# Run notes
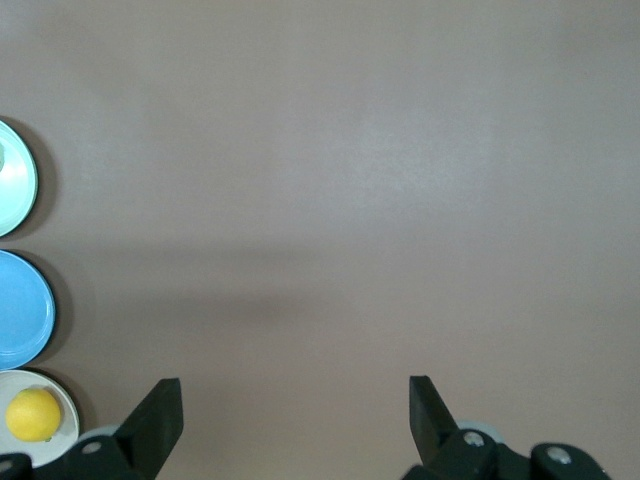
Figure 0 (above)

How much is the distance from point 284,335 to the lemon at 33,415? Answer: Around 39.8 cm.
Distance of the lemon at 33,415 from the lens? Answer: Approximately 58.4 cm.
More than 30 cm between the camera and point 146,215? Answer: Yes.
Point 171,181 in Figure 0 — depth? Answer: 59.7 cm from the camera.
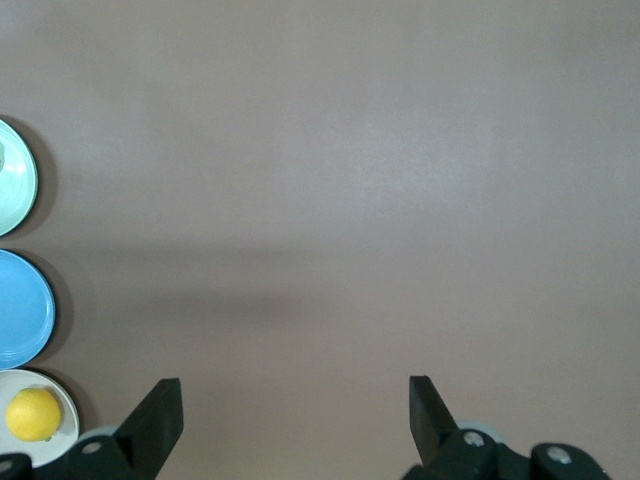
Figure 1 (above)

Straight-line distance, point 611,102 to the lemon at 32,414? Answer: 98.9 cm
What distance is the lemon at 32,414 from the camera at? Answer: Maybe 58.4 cm.
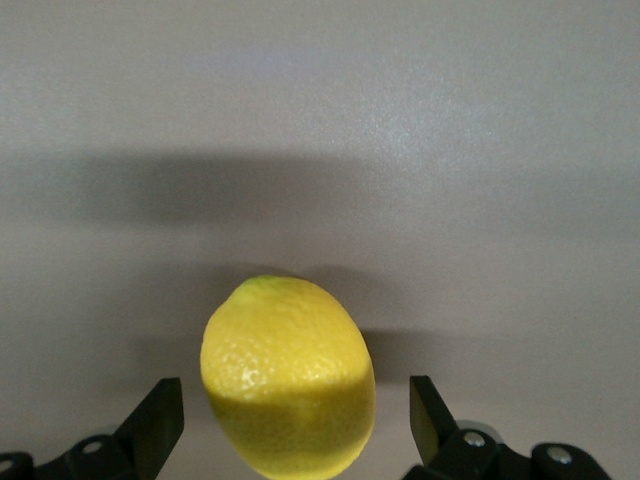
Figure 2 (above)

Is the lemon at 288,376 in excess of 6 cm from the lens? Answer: Yes.
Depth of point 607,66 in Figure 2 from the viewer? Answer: Depth: 14.4 cm.
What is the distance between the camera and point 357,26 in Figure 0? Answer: Depth: 56.8 cm.
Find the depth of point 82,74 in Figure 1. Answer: Close to 58.3 cm.
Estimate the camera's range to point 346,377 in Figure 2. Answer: Close to 13.2 cm.
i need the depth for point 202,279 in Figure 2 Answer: Roughly 16.0 cm.
